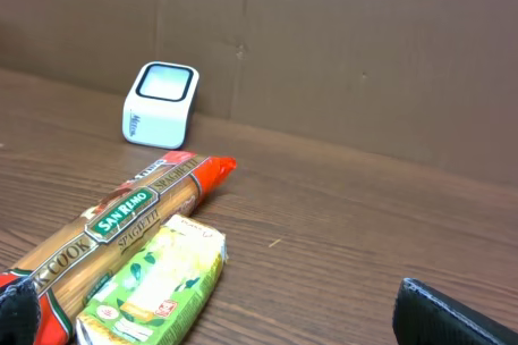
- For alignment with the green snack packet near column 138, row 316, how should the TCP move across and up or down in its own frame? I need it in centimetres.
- 5.2 cm to the left and 12.5 cm down
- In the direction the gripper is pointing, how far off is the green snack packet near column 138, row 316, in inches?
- 4.3 in
